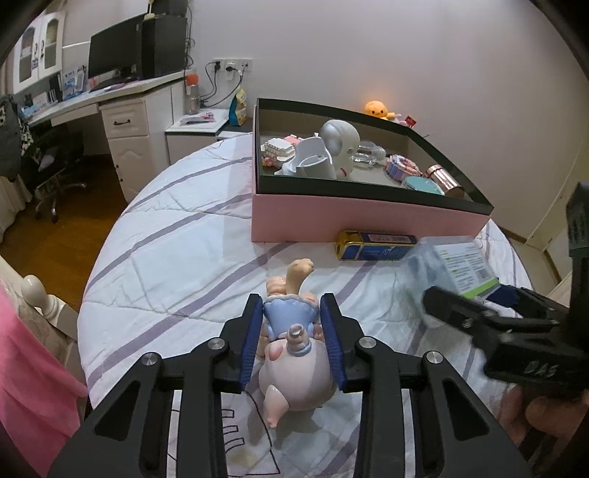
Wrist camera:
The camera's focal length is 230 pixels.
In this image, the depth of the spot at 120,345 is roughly 0.100 m.
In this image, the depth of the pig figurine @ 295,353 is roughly 0.085 m.
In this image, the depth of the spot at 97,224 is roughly 1.012 m.
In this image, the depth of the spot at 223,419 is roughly 0.088 m.
